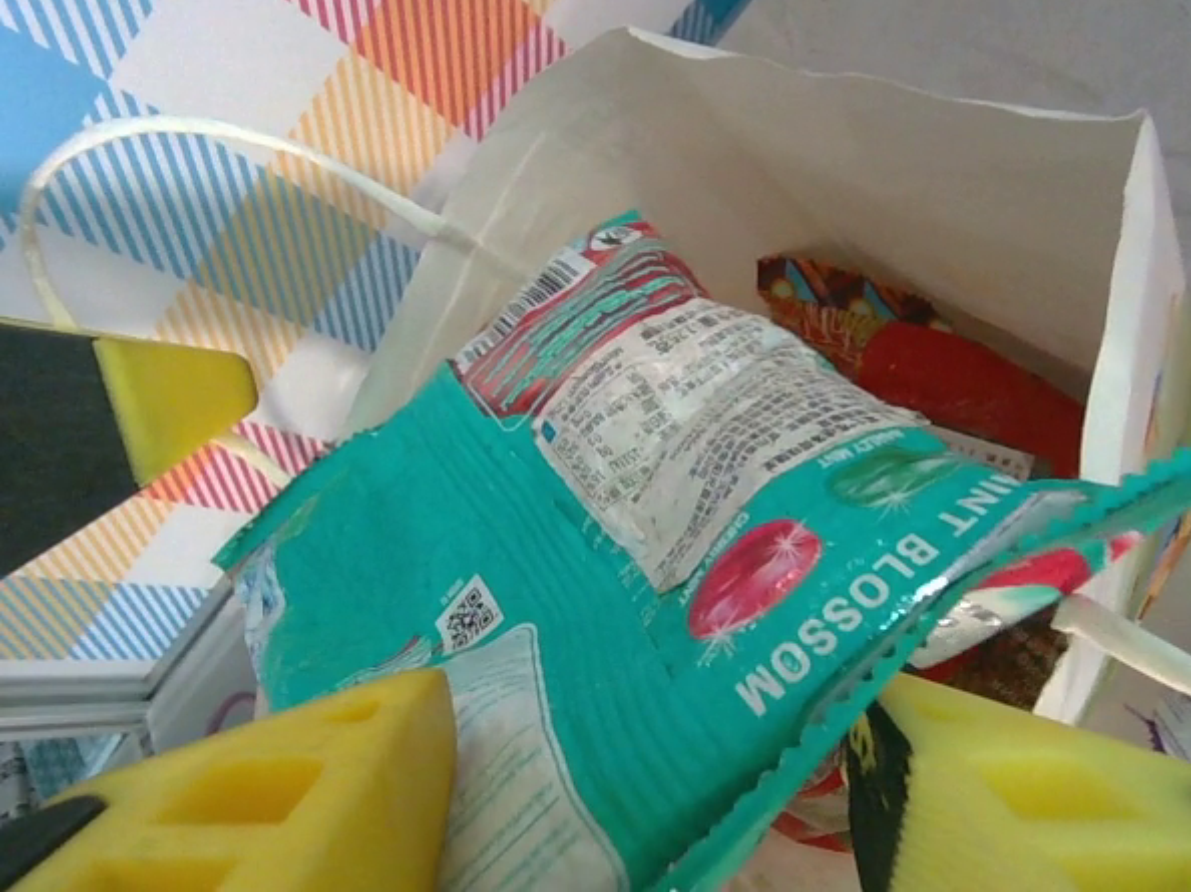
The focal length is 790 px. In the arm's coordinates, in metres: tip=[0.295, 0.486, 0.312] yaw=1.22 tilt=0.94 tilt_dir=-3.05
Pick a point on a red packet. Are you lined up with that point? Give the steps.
Red packet: at (965, 381)
Where the gripper would land if lowered vertically: (644, 710)
Error right in the image ~ 0.022 m
Error up in the image ~ 0.101 m
Image right, in the arm's axes = (cos(yaw), sin(yaw)) = (cos(1.22), sin(1.22)) = (0.344, 0.939)
Image up, in the arm's axes = (-sin(yaw), cos(yaw)) = (-0.939, 0.344)
Move = error right * image right + error up * image up = 0.022 * (0.344, 0.939) + 0.101 * (-0.939, 0.344) = (-0.087, 0.055) m
New position = tip + move = (0.295, 0.486) + (-0.087, 0.055) = (0.208, 0.541) m
Distance to move = sqrt((-0.087)**2 + 0.055**2) = 0.103 m
Lined up (within 0.02 m)? 0.103 >= 0.02, so no
